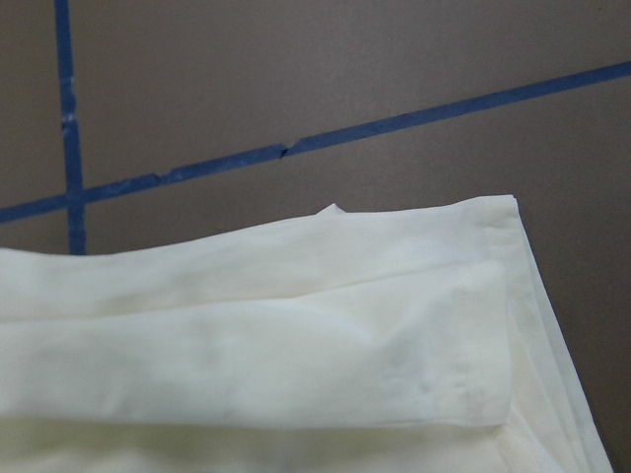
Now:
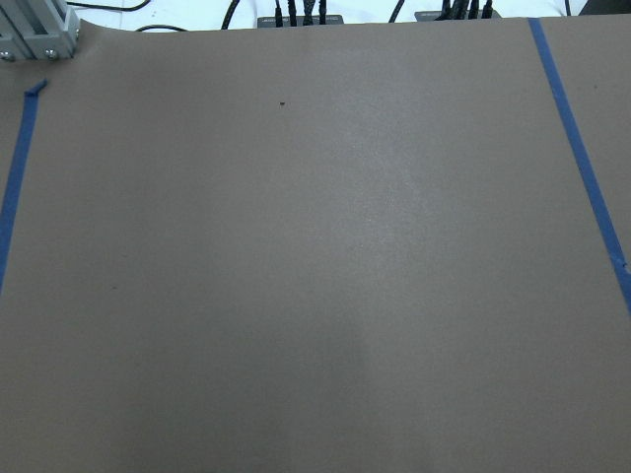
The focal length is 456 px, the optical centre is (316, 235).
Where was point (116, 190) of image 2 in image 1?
out of view
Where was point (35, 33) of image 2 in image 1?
out of view
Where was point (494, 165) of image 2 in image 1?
out of view
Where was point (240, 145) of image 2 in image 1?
out of view
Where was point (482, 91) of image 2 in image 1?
out of view
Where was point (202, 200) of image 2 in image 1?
out of view
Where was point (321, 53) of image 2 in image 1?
out of view
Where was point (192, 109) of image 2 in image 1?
out of view
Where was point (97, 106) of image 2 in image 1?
out of view
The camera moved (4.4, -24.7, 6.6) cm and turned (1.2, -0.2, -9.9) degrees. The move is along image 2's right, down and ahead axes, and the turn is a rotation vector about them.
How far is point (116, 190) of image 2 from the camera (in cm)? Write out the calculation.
Match in image 1: out of view, so can't triangulate
Depth ≈ 31.0 cm
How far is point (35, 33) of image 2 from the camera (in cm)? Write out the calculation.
Match in image 1: out of view, so can't triangulate
Depth ≈ 33.0 cm
